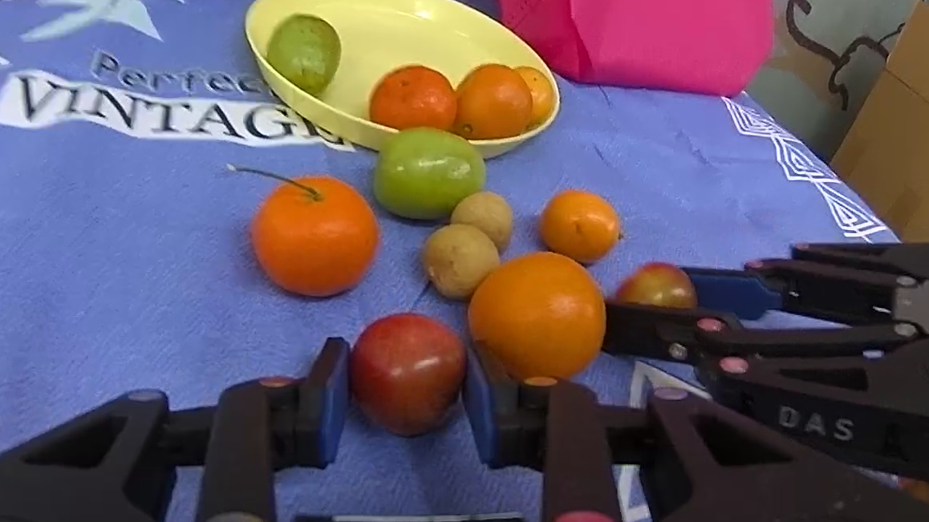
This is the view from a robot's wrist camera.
<question>If the red tomato at (x=407, y=382) and the red-green tomato at (x=655, y=286) traded places in a tray, with the red-green tomato at (x=655, y=286) moving to where the red tomato at (x=407, y=382) is, which way in the image would the red-green tomato at (x=655, y=286) move, left or right?</question>
<answer>left</answer>
<question>To keep the red tomato at (x=407, y=382) from colliding with the red-green tomato at (x=655, y=286), which sideways direction in the image should it not be moved, left or right?</question>
<answer>right</answer>
<question>If the arm is centered on the large orange at (x=537, y=314) and needs to be centered on the stemmed tangerine at (x=314, y=234), does it move left or right in the camera view?</question>
<answer>left</answer>
<question>Suppose the picture is rotated 270 degrees clockwise. Is the stemmed tangerine at (x=314, y=234) then in the top or bottom half?</question>
<answer>bottom</answer>
